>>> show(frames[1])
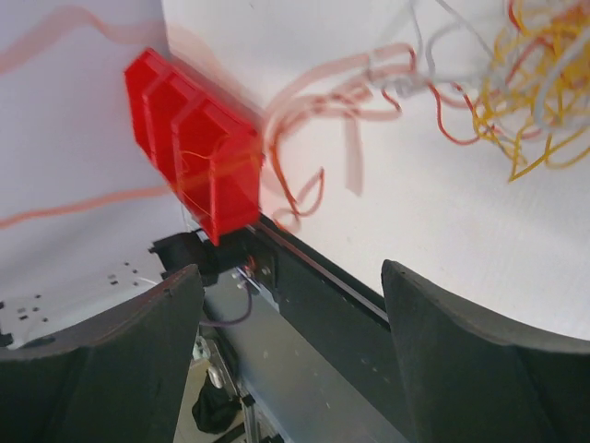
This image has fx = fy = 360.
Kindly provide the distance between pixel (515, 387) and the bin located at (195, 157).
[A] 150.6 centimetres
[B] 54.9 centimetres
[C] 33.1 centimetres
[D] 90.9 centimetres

B

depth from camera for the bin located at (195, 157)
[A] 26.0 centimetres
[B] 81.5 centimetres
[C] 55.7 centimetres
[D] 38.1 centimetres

C

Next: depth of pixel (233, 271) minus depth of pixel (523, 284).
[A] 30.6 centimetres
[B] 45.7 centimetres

B

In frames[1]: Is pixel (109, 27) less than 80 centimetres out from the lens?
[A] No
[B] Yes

B

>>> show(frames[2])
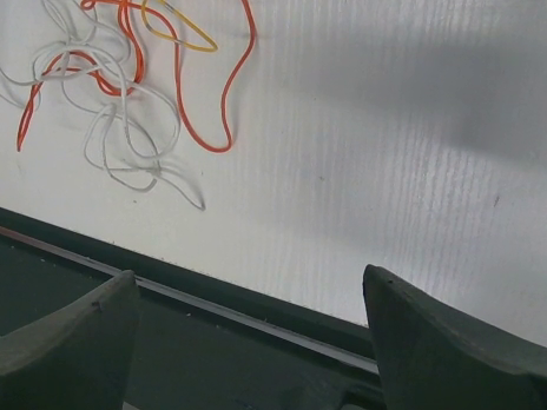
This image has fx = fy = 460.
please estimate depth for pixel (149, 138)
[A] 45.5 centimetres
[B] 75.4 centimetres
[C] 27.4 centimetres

C

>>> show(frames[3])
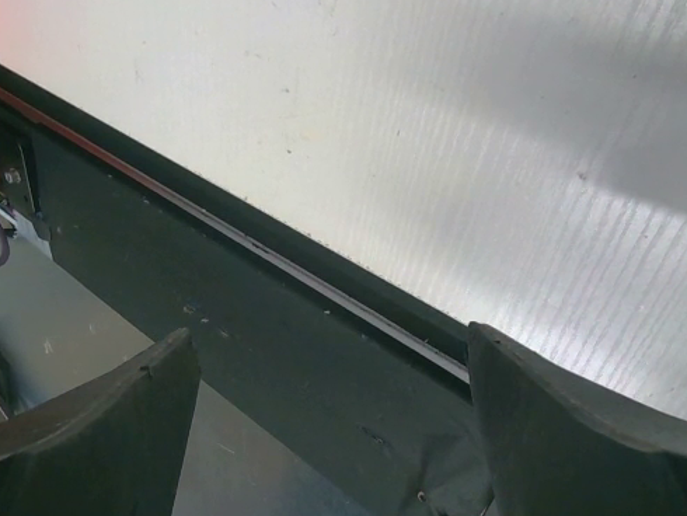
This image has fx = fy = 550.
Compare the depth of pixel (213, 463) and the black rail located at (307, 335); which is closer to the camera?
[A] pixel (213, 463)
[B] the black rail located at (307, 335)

B

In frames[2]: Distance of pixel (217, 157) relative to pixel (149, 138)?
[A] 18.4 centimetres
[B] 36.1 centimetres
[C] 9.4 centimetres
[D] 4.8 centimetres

D

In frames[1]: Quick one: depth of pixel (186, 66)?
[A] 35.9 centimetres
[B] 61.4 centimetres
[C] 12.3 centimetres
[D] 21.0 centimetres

B

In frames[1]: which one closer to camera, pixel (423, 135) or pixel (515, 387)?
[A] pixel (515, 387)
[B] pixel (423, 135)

A

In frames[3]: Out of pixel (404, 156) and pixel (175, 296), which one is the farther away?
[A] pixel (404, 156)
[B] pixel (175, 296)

B

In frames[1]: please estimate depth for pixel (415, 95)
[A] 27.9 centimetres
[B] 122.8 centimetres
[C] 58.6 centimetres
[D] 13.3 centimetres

A

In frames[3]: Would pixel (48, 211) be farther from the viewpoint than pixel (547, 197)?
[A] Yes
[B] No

A

